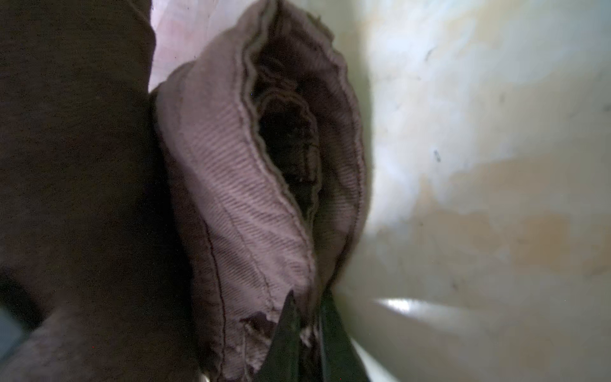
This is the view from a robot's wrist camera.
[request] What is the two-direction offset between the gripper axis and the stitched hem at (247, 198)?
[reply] Left 1.9 cm / up 5.5 cm
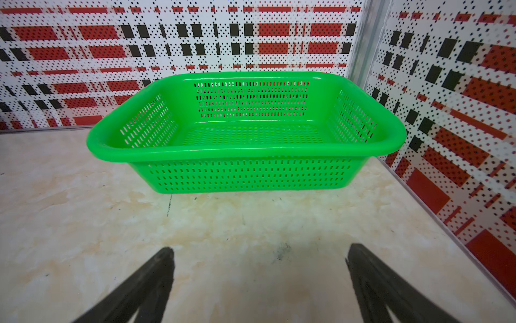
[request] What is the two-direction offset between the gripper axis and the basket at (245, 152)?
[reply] Left 1.5 cm / up 0.8 cm
